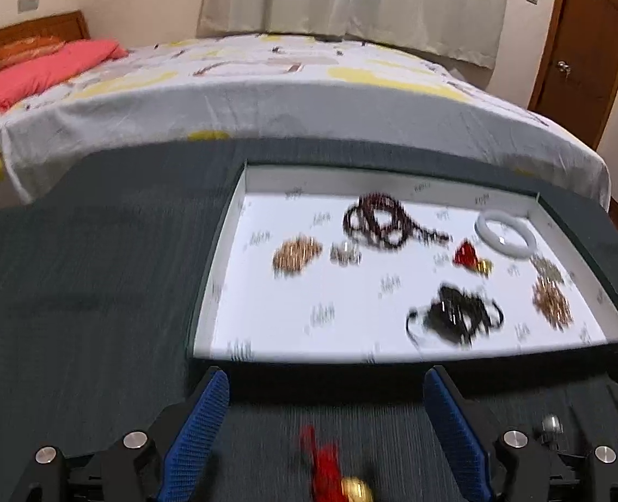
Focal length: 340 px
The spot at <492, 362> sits 0.15 m from the camera.
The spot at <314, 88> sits 0.49 m from the camera.
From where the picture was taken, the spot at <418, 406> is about 0.16 m away.
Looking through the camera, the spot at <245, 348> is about 0.19 m away.
